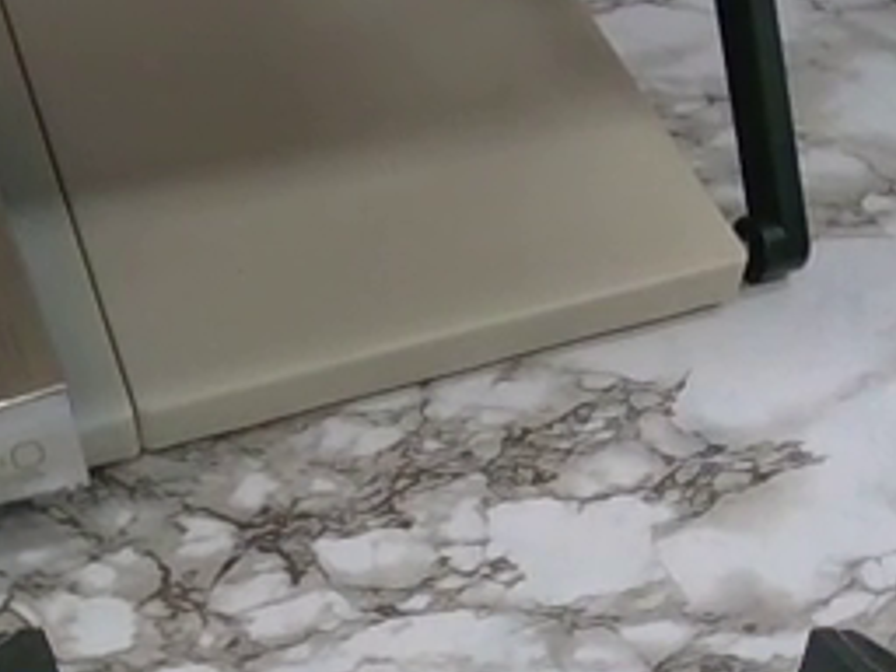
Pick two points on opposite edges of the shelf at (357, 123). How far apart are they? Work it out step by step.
Physical size: about 22.7 cm
Opposite edges: (68, 198), (617, 56)
Size in the image = sqrt((617 - 68)^2 + (198 - 56)^2) = 567 px
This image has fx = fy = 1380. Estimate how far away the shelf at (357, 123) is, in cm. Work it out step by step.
Depth = focal length * physical size / size in the image = 1380 * 22.7 / 567 = 55.2 cm
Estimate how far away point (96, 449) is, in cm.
44.8
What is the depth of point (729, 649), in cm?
45.2
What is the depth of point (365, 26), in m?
0.558
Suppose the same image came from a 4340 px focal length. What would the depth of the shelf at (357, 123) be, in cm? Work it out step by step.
Depth = focal length * physical size / size in the image = 4340 * 22.7 / 567 = 173.8 cm
